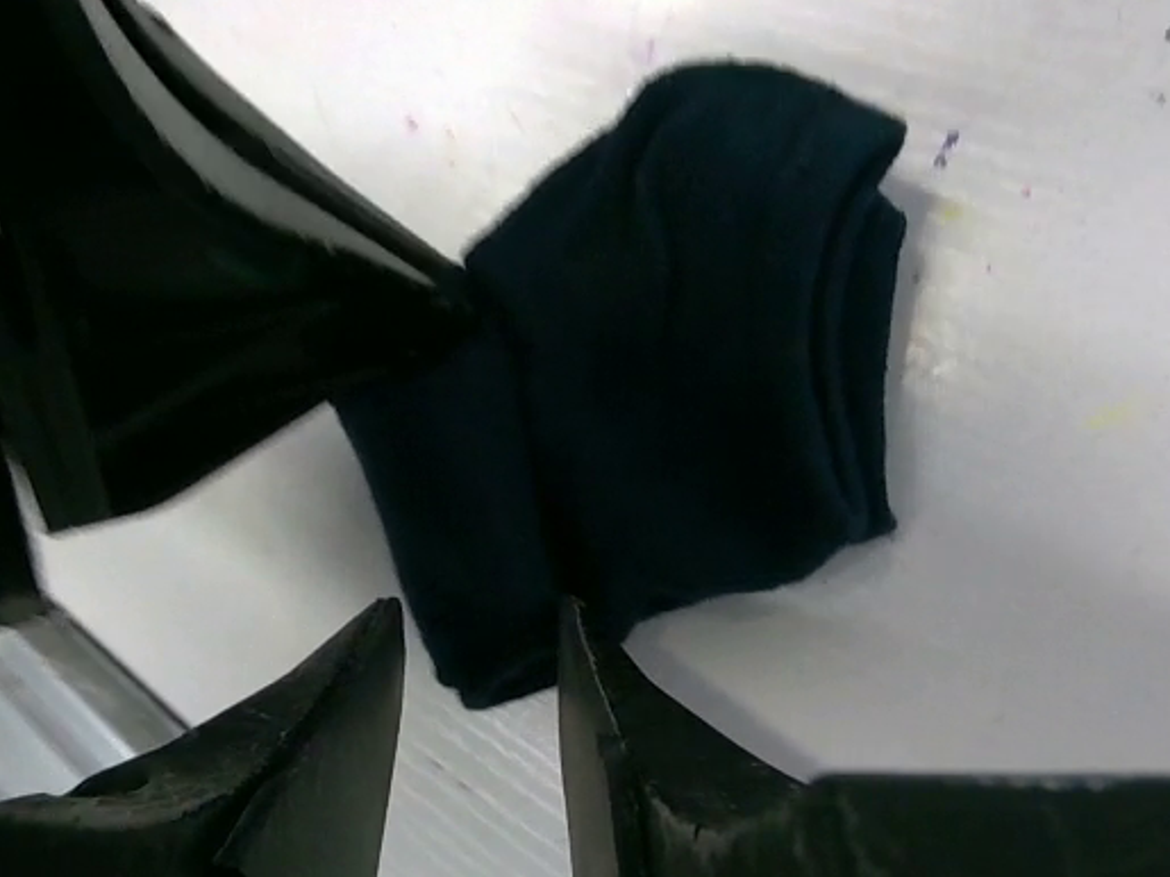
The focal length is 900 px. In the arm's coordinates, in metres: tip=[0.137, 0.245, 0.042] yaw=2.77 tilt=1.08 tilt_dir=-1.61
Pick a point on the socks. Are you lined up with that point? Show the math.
Socks: at (696, 362)
Spot straight below the gripper: (527, 625)
Error right in the picture ≈ 0.031 m
Error up in the picture ≈ 0.047 m
Picture right, in the arm's axes = (cos(yaw), sin(yaw)) = (cos(2.77), sin(2.77)) = (-0.932, 0.363)
Picture up, in the arm's axes = (-sin(yaw), cos(yaw)) = (-0.363, -0.932)
Move = error right × picture right + error up × picture up = 0.031 × (-0.932, 0.363) + 0.047 × (-0.363, -0.932) = (-0.046, -0.033) m
New position = tip + move = (0.137, 0.245) + (-0.046, -0.033) = (0.091, 0.212) m
Length of the move = √((-0.046)² + (-0.033)²) = 0.057 m
Lined up (within 0.02 m)? 0.057 ≥ 0.02, so no
